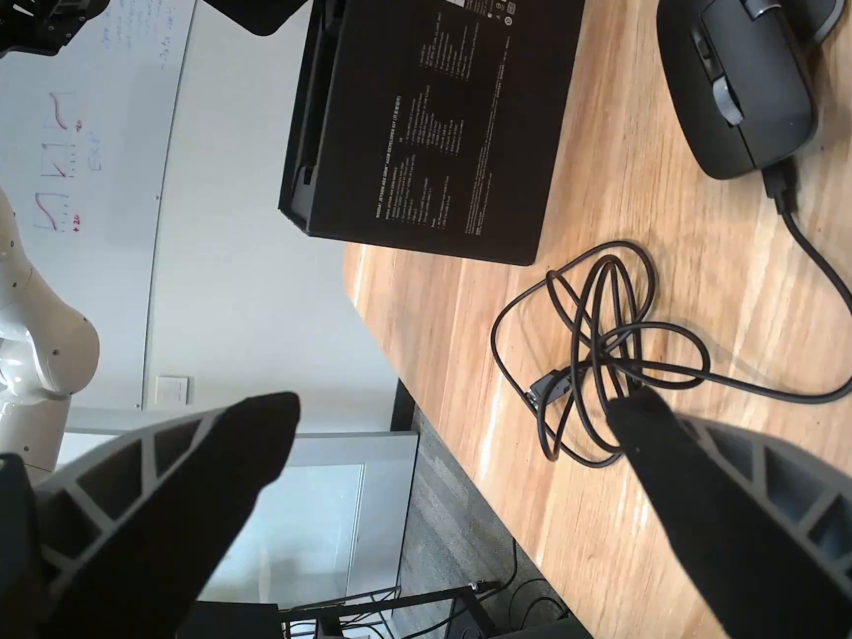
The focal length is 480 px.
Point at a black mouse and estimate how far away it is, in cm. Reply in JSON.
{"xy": [737, 78], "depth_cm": 16.7}
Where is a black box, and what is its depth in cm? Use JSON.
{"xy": [432, 91], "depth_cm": 27.7}
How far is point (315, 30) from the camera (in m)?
0.426
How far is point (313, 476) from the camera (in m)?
2.169
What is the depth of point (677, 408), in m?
0.214
